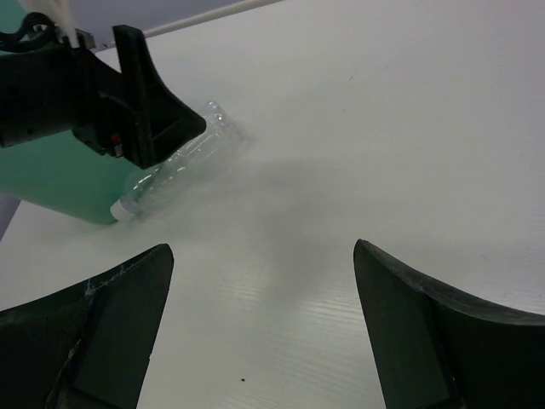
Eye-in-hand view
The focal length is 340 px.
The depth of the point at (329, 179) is 15.2 inches.
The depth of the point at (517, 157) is 12.2 inches.
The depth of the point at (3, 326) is 2.4 inches.
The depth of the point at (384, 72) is 16.4 inches.
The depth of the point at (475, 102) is 13.8 inches.
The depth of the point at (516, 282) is 10.7 inches.
